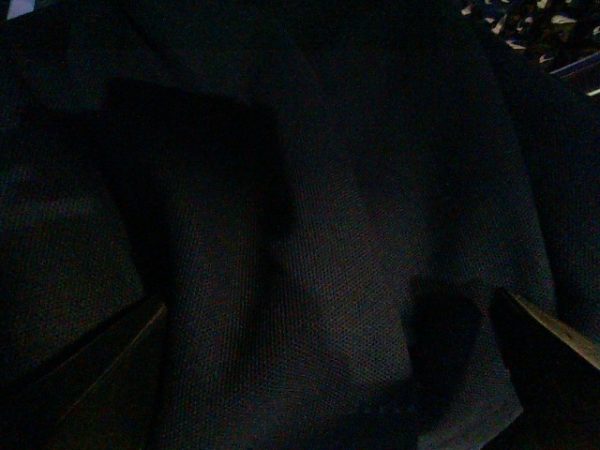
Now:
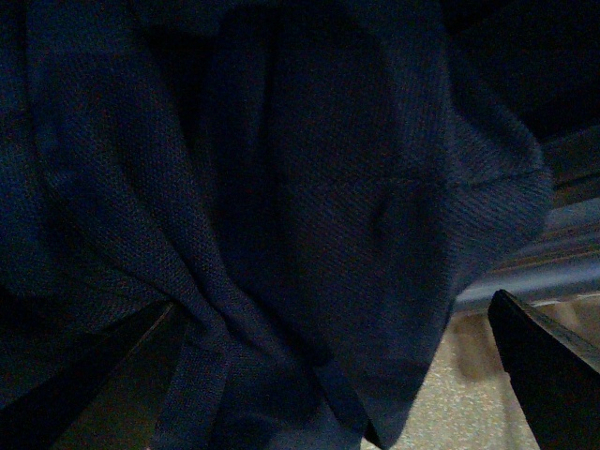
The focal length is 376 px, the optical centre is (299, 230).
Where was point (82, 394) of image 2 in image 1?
on the gripper
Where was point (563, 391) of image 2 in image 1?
on the gripper
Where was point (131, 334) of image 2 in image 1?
on the gripper
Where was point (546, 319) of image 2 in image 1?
on the gripper
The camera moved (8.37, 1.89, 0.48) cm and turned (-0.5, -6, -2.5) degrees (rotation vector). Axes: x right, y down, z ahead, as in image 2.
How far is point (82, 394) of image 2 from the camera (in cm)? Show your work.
In image 1: it moves with the camera, so can't triangulate
Depth by eye ≈ 6.5 cm
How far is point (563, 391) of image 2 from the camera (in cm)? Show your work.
In image 1: it moves with the camera, so can't triangulate
Depth by eye ≈ 7.5 cm
